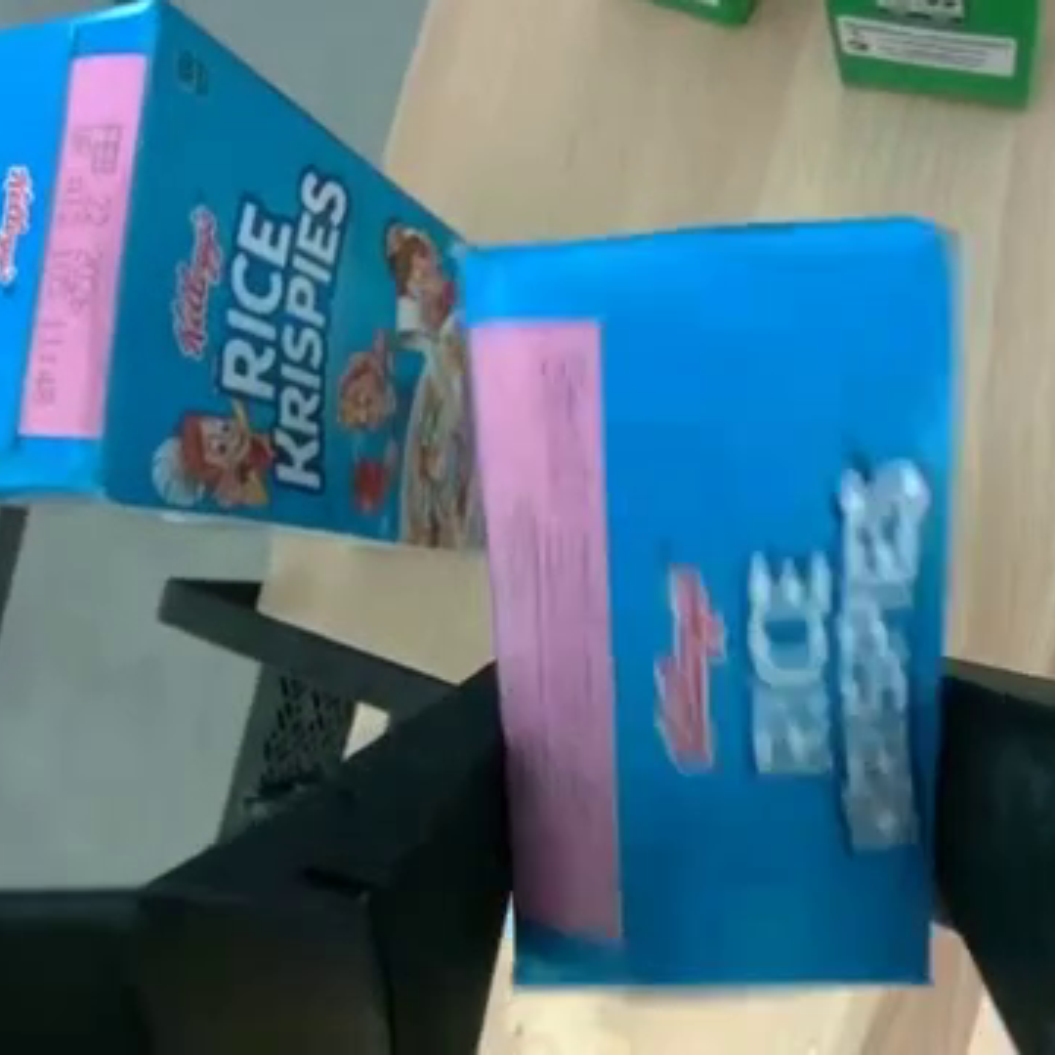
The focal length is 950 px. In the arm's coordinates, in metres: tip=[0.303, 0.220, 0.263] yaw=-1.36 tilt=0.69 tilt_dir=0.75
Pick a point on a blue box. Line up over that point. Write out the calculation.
Blue box: pixel (713, 367)
Going straight down, the gripper lands at: (703, 703)
Gap right in the image ≈ 0.014 m
Gap up in the image ≈ 0.026 m
Image right, in the arm's axes = (cos(yaw), sin(yaw)) = (cos(-1.36), sin(-1.36)) = (0.209, -0.978)
Image up, in the arm's axes = (-sin(yaw), cos(yaw)) = (0.978, 0.209)
Move = gap right × image right + gap up × image up = 0.014 × (0.209, -0.978) + 0.026 × (0.978, 0.209) = (0.028, -0.008) m
Goal = tip + move = (0.303, 0.220) + (0.028, -0.008) = (0.331, 0.212) m
Length of the move = √(0.028² + (-0.008)²) = 0.029 m
Lined up before the move (within 0.02 m)? 0.029 ≥ 0.02, so no
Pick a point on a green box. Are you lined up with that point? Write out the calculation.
Green box: pixel (915, 45)
Going straight down, the gripper lands at: (703, 703)
Gap right in the image ≈ 0.027 m
Gap up in the image ≈ 0.134 m
Image right, in the arm's axes = (cos(yaw), sin(yaw)) = (cos(-1.36), sin(-1.36)) = (0.209, -0.978)
Image up, in the arm's axes = (-sin(yaw), cos(yaw)) = (0.978, 0.209)
Move = gap right × image right + gap up × image up = 0.027 × (0.209, -0.978) + 0.134 × (0.978, 0.209) = (0.137, 0.002) m
Goal = tip + move = (0.303, 0.220) + (0.137, 0.002) = (0.440, 0.222) m
Length of the move = √(0.137² + 0.002²) = 0.137 m
Lined up (within 0.02 m)? 0.137 ≥ 0.02, so no
